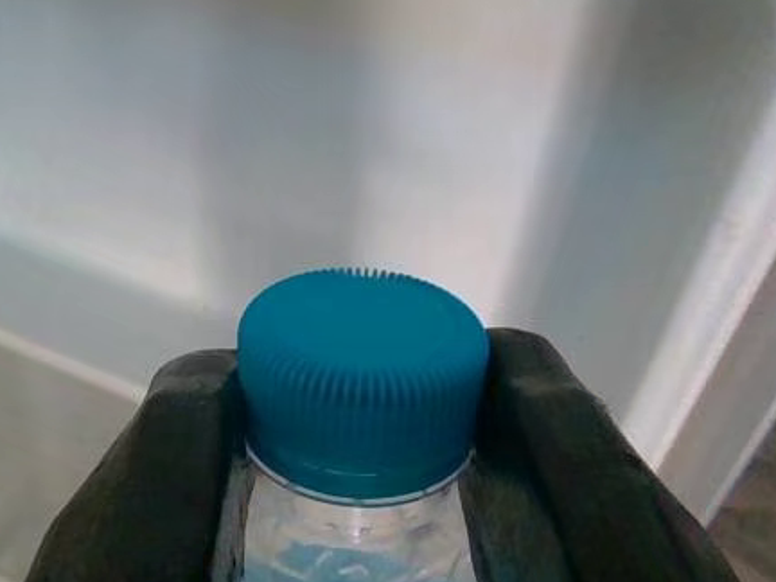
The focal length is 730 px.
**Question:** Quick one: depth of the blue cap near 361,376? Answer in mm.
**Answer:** about 76 millimeters

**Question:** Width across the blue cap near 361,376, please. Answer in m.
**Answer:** about 0.03 meters

